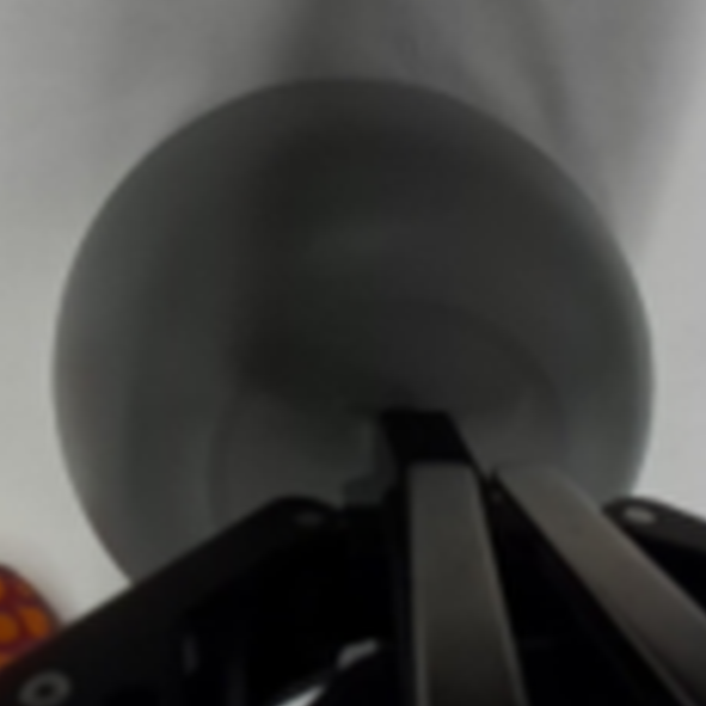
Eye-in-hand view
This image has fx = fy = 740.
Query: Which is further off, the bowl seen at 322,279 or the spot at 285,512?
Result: The bowl seen at 322,279.
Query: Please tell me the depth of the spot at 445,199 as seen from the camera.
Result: ~16.8 cm.
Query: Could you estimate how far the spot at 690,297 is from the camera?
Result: ~24.2 cm.
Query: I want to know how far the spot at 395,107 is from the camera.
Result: ~17.9 cm.
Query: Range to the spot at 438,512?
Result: ~10.7 cm.
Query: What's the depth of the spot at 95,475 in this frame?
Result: ~17.7 cm.
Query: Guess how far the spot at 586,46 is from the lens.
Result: ~21.3 cm.
